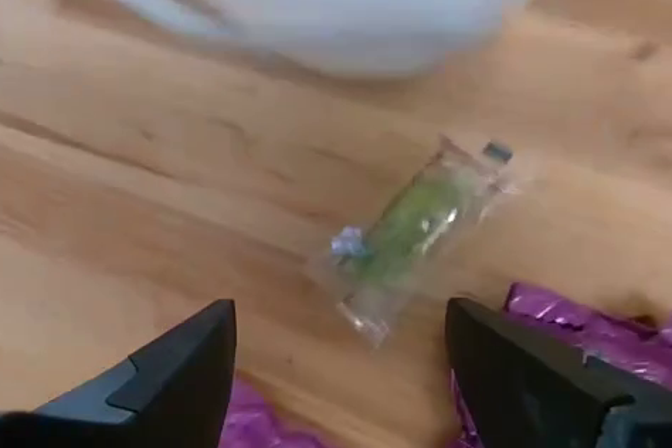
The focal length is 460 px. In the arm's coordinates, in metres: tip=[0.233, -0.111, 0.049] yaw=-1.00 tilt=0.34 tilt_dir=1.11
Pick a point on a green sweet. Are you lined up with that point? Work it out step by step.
Green sweet: pixel (413, 231)
Where the gripper would land: (364, 277)
Offset right in the image: about 0.017 m
Offset up in the image: about 0.016 m
Image right, in the arm's axes = (cos(yaw), sin(yaw)) = (cos(-1.00), sin(-1.00)) = (0.540, -0.841)
Image up, in the arm's axes = (-sin(yaw), cos(yaw)) = (0.841, 0.540)
Move = offset right * image right + offset up * image up = 0.017 * (0.540, -0.841) + 0.016 * (0.841, 0.540) = (0.023, -0.006) m
New position = tip + move = (0.233, -0.111) + (0.023, -0.006) = (0.256, -0.117) m
Distance to move = sqrt(0.023^2 + (-0.006)^2) = 0.024 m
Lined up (within 0.02 m)? 0.024 >= 0.02, so no
